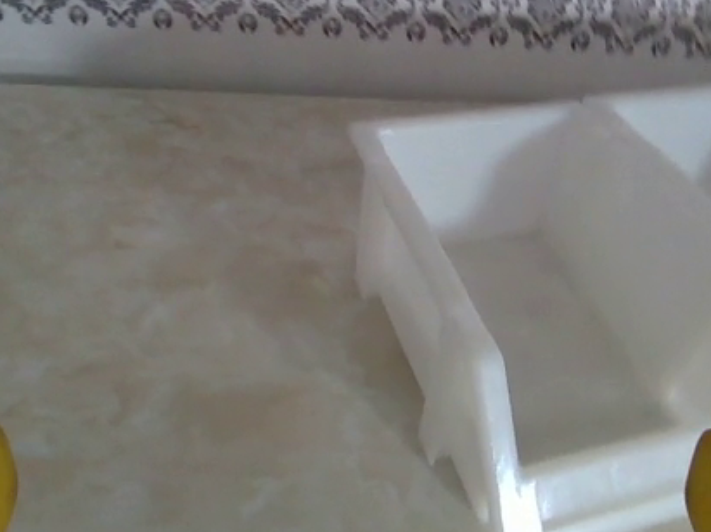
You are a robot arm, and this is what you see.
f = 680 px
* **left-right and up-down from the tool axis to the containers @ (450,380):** Right by 0.03 m, down by 0.08 m.
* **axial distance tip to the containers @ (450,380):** 0.11 m.
